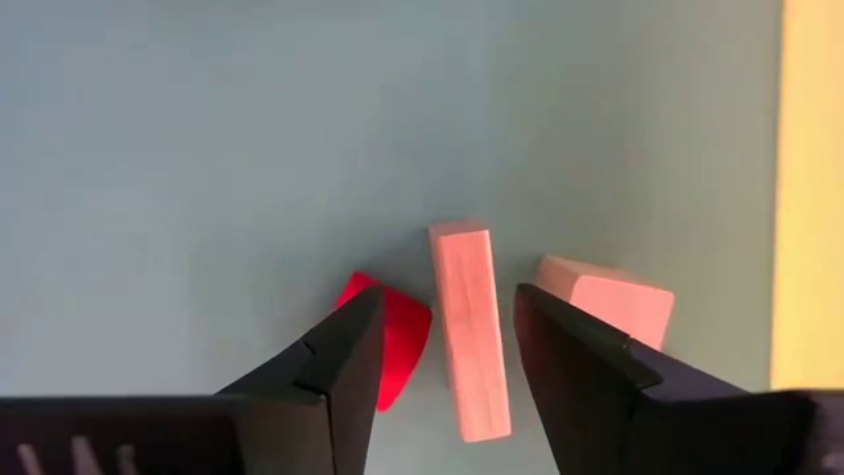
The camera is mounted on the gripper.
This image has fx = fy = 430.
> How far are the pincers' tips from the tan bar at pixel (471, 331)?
9 millimeters
